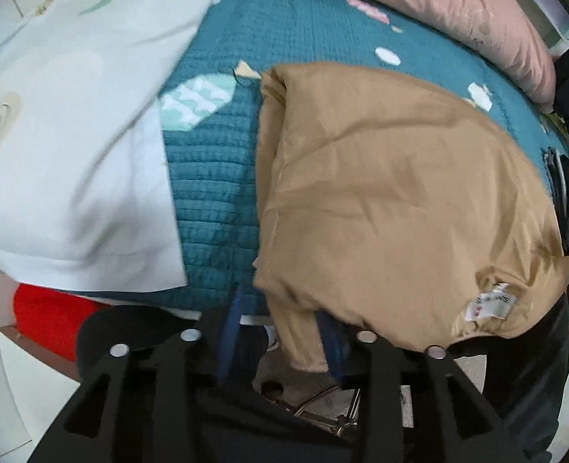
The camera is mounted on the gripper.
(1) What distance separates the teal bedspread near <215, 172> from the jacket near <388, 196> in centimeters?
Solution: Close to 13.6 centimetres.
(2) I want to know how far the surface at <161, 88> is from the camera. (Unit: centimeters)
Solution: Approximately 20.0 centimetres.
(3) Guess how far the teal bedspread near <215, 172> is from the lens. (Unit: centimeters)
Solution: I'd say 18.9 centimetres.
